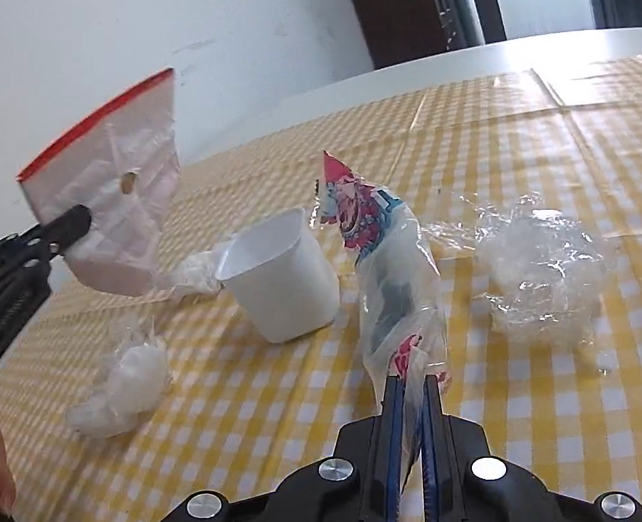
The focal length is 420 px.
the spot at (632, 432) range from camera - 12.1 centimeters
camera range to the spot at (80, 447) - 26.9 centimeters
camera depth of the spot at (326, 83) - 174.7 centimeters
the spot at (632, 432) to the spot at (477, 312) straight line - 10.9 centimeters
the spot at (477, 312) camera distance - 21.6 centimeters
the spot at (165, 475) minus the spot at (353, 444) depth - 12.7 centimeters
